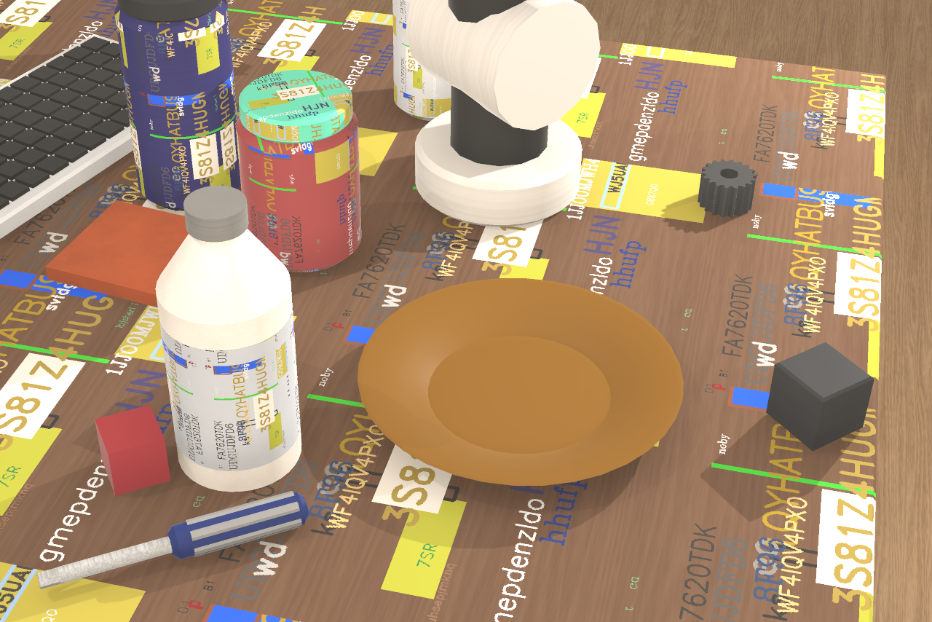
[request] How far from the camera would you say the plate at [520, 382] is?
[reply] 848 millimetres
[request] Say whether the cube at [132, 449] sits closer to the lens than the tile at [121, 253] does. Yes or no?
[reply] yes
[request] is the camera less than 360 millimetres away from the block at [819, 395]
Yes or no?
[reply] no
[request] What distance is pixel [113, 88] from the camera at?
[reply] 1094 millimetres
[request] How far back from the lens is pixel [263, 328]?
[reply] 723 millimetres
